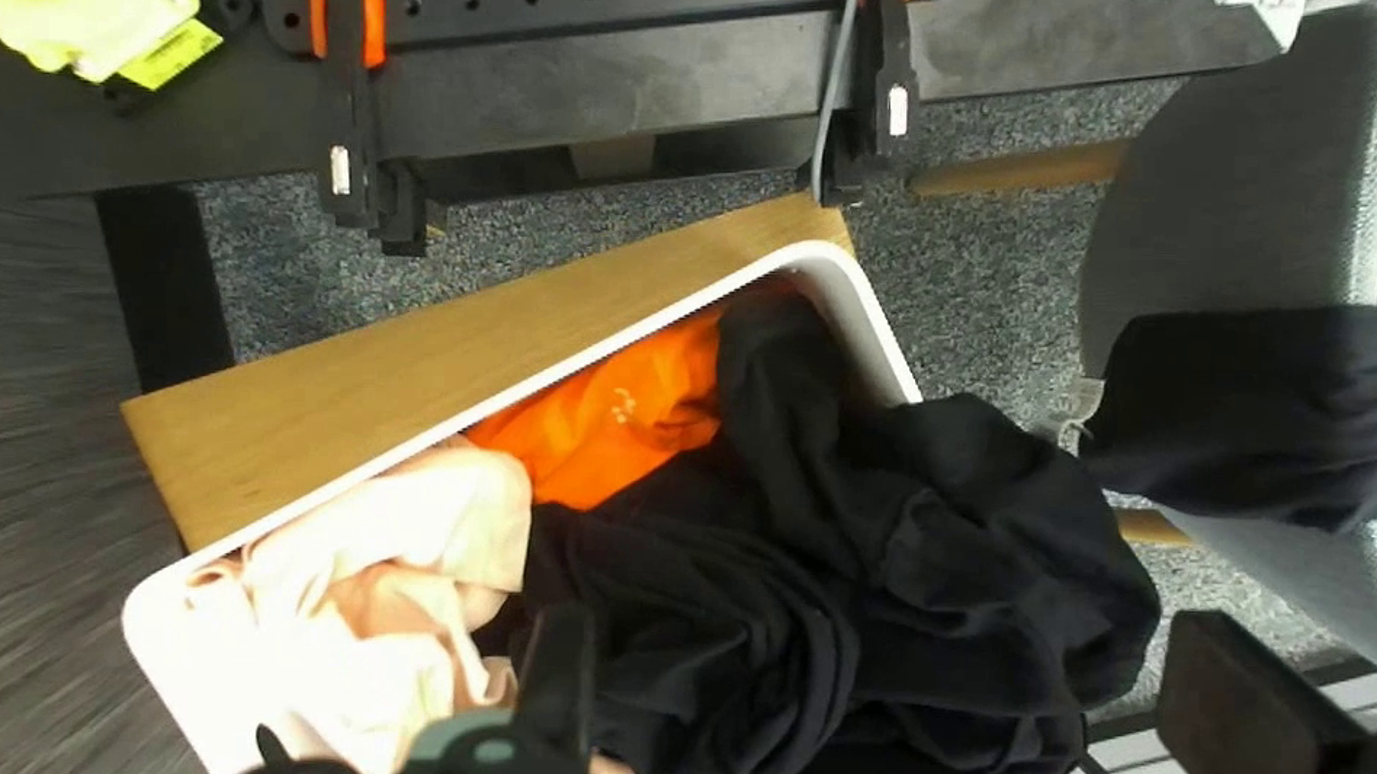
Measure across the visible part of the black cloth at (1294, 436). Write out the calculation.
True span: about 11.5 cm
Edges: (1265, 310), (1316, 528)
Span in the image = sqrt((1316 - 1265)^2 + (528 - 310)^2) = 224 px
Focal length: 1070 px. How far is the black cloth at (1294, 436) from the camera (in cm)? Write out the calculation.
Distance from the camera = focal length * true span / span in the image = 1070 * 11.5 / 224 = 54.9 cm
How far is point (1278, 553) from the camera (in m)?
0.633
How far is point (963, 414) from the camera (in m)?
0.493
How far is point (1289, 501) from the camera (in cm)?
54.2
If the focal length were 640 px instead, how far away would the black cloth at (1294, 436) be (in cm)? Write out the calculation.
Distance from the camera = focal length * true span / span in the image = 640 * 11.5 / 224 = 32.9 cm
